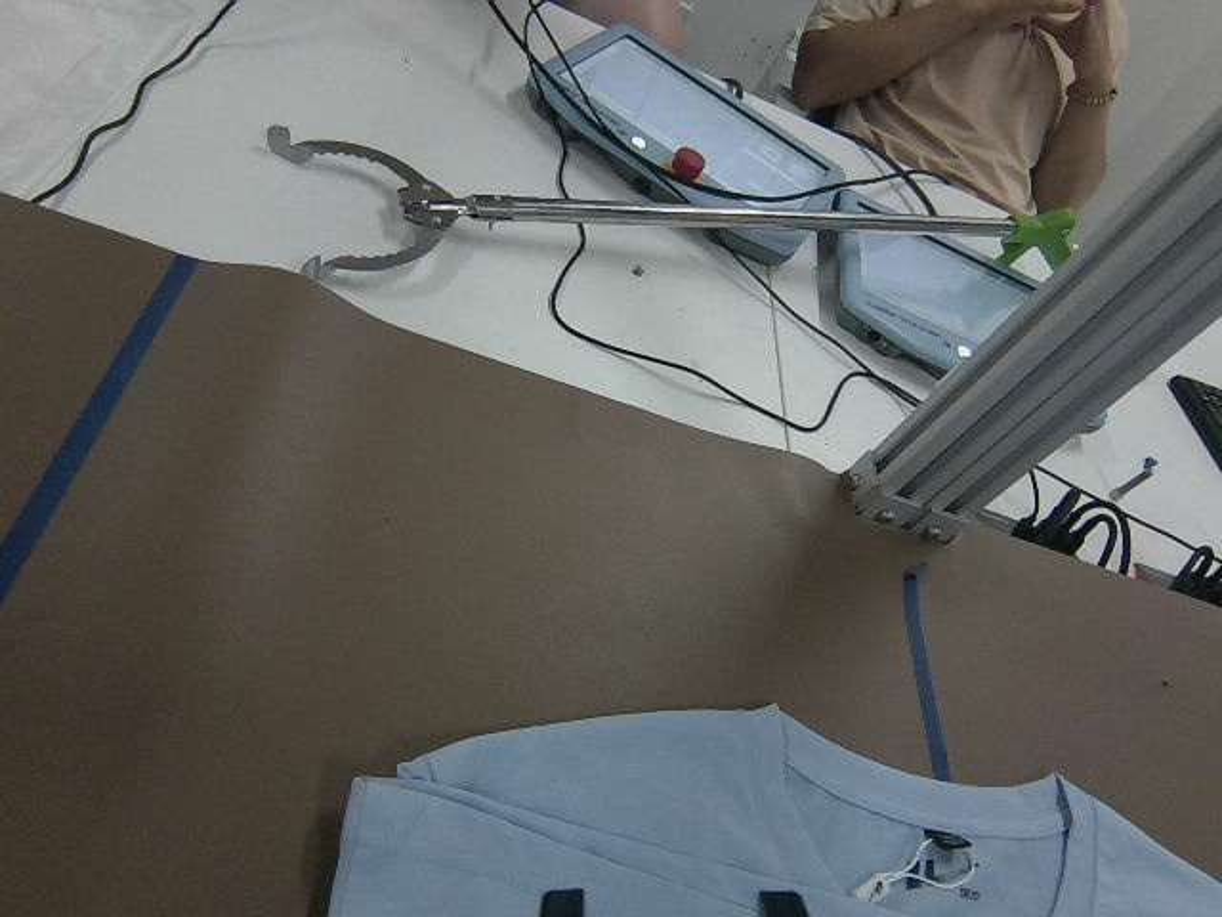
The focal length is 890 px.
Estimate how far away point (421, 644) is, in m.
0.349
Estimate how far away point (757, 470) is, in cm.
48.8
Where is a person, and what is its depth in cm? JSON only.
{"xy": [953, 75], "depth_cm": 134.6}
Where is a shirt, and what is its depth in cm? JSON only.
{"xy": [728, 820], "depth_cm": 35.7}
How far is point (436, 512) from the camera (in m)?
0.389
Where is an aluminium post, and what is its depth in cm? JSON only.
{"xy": [1032, 384], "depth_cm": 41.9}
